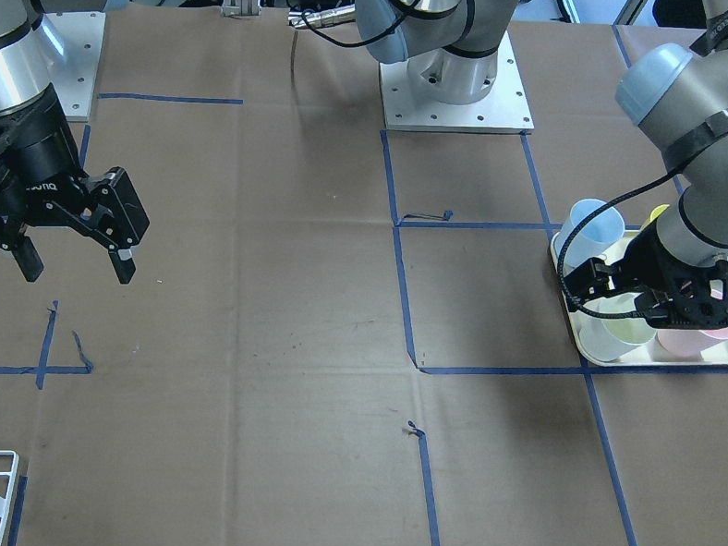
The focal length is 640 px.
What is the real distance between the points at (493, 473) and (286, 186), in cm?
50.8
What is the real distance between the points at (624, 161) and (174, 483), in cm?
87.1
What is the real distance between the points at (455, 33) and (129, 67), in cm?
54.8
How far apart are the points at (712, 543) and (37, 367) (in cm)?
86.2
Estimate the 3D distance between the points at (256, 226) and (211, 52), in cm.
38.6
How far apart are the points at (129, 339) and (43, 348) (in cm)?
11.3
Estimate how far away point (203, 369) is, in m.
0.851
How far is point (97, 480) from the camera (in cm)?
77.3
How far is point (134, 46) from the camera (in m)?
1.145
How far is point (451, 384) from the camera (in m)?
0.857
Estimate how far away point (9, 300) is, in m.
0.888
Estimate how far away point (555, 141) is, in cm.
108.5
